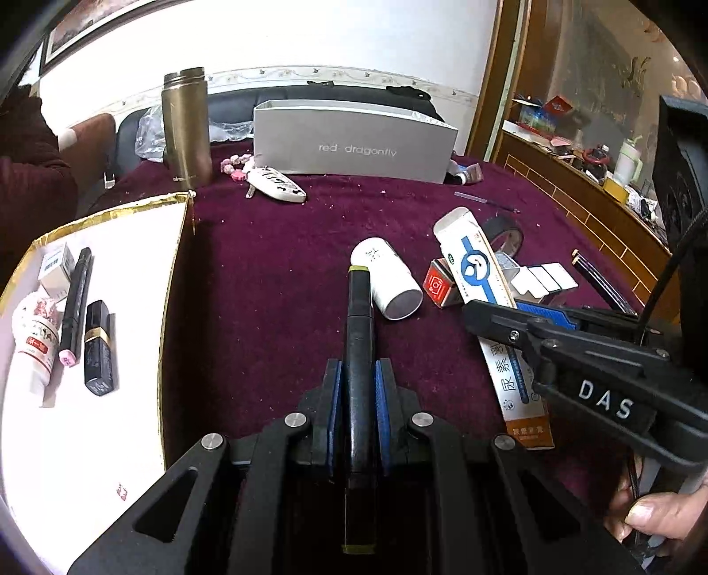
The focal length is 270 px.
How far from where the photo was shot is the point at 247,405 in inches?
5.18

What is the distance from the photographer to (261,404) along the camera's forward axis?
0.134 m

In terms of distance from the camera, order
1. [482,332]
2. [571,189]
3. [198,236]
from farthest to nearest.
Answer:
[571,189] → [198,236] → [482,332]

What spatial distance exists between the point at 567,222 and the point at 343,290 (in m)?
0.480

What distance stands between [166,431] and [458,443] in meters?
0.110

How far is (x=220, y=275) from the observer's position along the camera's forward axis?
19.8 cm

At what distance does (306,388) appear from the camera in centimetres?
14.5

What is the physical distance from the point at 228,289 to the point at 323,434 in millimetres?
152

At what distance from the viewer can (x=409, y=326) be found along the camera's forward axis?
0.608 feet

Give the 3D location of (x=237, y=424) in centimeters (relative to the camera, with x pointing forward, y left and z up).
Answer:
(12.3, 6.2, -6.7)

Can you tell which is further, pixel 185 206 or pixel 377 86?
pixel 377 86

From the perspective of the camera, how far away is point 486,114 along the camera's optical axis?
1191 mm

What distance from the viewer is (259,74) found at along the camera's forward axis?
40.11 inches

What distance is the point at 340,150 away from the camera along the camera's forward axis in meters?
0.327

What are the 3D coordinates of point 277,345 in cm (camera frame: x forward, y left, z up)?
(16.2, 4.8, -2.9)

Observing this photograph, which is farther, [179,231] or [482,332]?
[179,231]

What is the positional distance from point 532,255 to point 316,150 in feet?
1.027

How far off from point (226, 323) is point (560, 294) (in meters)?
0.276

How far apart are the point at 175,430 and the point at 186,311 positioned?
0.316 feet

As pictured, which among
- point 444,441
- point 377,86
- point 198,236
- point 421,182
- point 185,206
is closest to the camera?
point 444,441

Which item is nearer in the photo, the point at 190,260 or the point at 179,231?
the point at 179,231

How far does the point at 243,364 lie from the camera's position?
149 millimetres

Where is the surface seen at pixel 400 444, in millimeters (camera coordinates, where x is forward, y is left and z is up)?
(70, -13, -43)
